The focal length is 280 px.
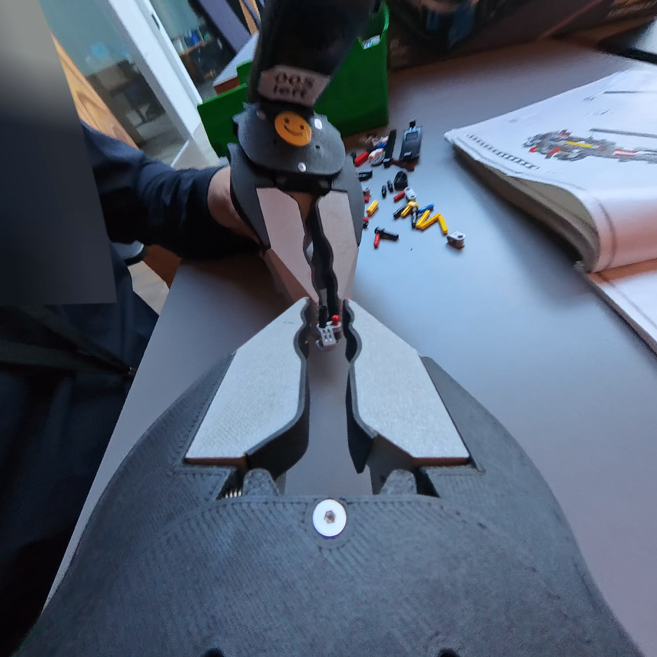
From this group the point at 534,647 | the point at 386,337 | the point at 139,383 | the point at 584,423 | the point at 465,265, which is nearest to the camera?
the point at 534,647

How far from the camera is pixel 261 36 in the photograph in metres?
0.149

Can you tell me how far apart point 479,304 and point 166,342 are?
0.920 ft

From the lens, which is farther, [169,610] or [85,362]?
[85,362]

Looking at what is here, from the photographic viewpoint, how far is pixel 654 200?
16.1 centimetres

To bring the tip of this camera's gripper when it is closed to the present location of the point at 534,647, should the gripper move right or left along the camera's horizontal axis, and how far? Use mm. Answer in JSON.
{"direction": "right", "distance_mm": 28}

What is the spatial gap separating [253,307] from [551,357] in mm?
230

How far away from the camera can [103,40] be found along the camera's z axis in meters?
3.208

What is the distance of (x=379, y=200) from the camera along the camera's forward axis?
12.06 inches

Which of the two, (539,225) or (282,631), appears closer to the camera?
(282,631)

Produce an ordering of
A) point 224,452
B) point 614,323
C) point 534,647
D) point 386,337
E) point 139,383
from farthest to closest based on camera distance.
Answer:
point 139,383 → point 614,323 → point 386,337 → point 224,452 → point 534,647

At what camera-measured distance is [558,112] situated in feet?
0.975

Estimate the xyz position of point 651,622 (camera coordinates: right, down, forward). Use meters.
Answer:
(0.116, 0.106, 0.099)

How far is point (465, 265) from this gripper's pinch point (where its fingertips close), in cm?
13.3

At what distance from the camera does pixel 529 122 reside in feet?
0.976

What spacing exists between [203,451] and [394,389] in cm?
5.3

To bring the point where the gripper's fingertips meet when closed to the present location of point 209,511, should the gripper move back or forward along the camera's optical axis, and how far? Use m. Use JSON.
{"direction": "back", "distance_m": 0.102}

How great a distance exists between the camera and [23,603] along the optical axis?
0.674ft

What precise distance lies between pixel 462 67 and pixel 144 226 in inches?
22.06

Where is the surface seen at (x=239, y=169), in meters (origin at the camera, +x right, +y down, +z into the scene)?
(-0.055, -0.099, 0.171)

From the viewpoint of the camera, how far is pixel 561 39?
0.413 m

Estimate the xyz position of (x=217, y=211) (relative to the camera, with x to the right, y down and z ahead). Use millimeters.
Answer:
(-109, -114, 269)

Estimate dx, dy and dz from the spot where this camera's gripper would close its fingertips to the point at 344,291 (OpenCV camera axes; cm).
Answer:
(1.1, -1.0, 2.4)

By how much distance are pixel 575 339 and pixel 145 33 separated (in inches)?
216.93

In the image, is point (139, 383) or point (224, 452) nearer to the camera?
point (224, 452)

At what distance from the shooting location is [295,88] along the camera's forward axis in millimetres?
174

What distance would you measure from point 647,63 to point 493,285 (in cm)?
37.1
